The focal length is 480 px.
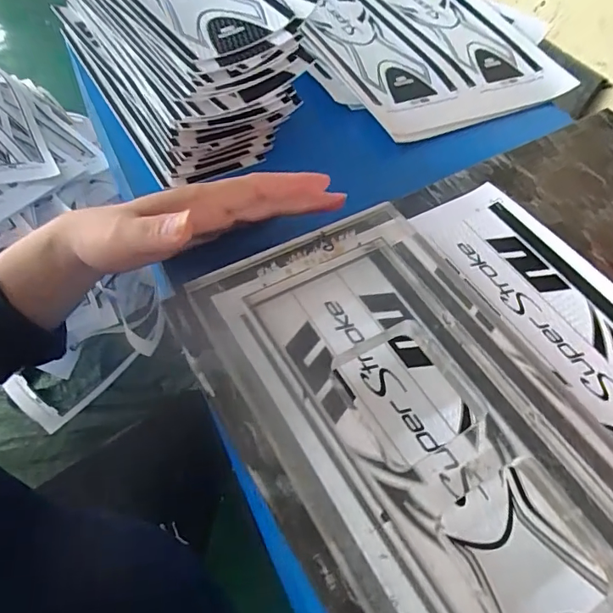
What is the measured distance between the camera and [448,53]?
0.51m

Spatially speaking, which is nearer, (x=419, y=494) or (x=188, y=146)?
(x=419, y=494)

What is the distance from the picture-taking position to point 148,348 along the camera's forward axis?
2.664 feet

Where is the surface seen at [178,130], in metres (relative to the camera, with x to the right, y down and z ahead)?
(-0.096, -0.132, 0.355)

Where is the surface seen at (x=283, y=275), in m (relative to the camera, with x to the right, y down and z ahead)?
(-0.014, -0.019, 0.291)

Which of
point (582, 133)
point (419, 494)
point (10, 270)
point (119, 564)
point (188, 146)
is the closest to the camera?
point (419, 494)

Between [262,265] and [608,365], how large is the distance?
0.722 ft

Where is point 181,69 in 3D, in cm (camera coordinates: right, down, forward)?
(-9.1, -17.2, 34.4)

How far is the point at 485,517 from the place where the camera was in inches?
9.58

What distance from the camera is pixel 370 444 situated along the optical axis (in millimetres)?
247

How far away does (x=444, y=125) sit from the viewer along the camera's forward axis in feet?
1.50

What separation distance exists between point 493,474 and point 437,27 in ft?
1.66

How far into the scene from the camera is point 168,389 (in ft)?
2.85

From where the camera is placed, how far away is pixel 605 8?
0.95 m

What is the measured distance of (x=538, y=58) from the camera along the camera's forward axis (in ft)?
1.76

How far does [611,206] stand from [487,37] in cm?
28.4

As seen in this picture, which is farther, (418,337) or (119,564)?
(119,564)

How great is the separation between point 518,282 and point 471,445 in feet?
0.42

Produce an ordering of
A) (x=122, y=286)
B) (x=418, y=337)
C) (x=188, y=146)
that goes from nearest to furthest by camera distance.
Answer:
(x=418, y=337), (x=188, y=146), (x=122, y=286)

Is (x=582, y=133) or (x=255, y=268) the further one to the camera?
(x=582, y=133)

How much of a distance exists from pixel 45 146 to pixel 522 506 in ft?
2.50

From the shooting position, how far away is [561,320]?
0.32 metres

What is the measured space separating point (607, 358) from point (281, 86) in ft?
0.98
